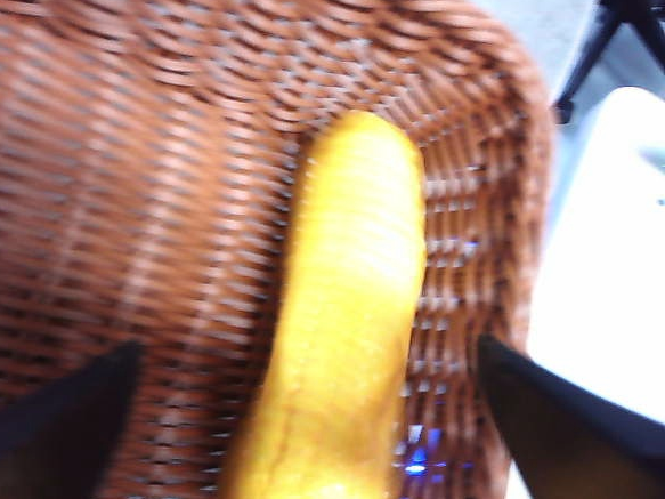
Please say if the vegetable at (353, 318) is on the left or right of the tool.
Right.
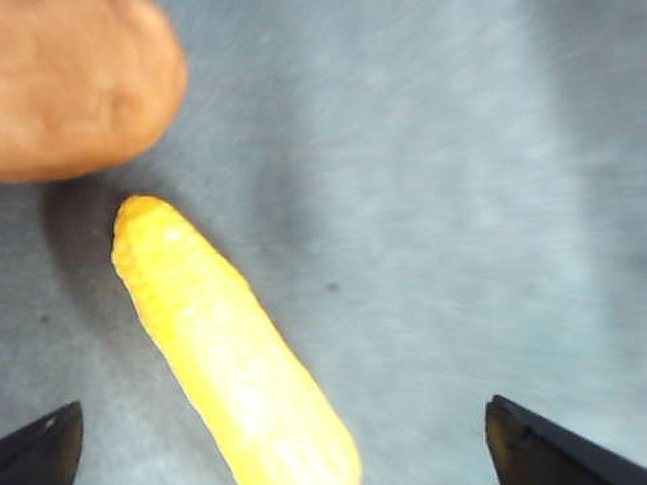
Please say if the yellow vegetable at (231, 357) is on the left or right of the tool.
Left.
